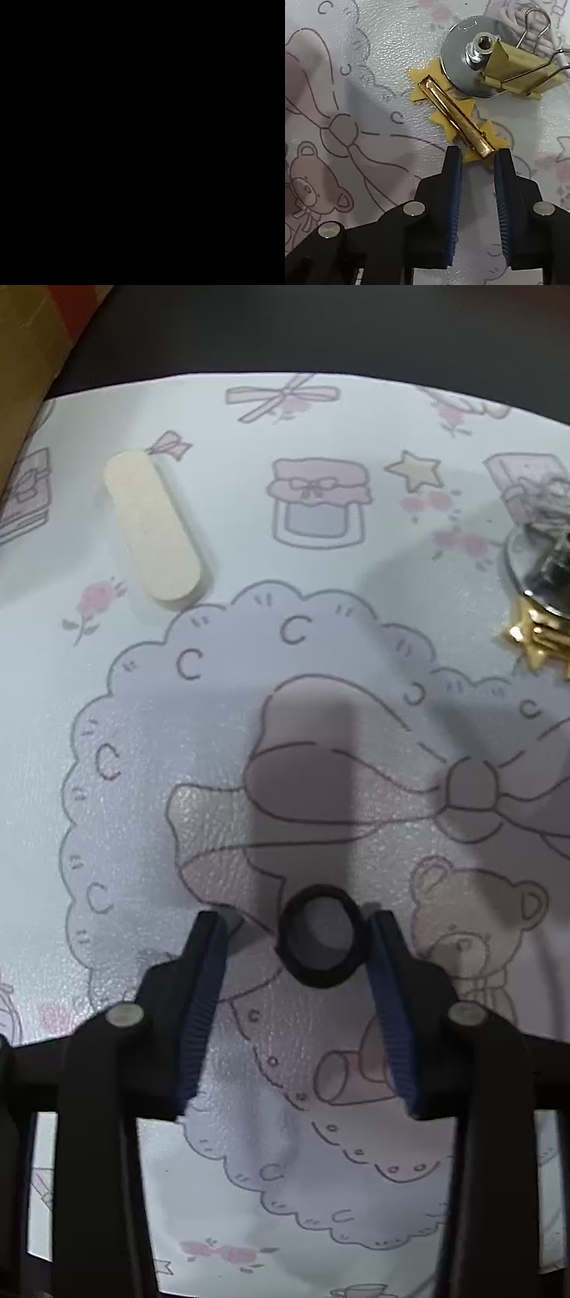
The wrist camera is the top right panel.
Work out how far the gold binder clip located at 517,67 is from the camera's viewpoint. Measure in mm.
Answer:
The gold binder clip located at 517,67 sits about 99 mm away.
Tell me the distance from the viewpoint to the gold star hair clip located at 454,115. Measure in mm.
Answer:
Roughly 123 mm.
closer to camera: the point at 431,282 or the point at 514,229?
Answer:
The point at 514,229, by the look of it.
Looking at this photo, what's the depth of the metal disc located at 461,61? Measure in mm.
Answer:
Approximately 121 mm.
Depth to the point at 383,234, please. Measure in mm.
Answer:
It's roughly 77 mm from the lens.
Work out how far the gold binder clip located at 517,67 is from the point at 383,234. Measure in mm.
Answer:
I get 77 mm.
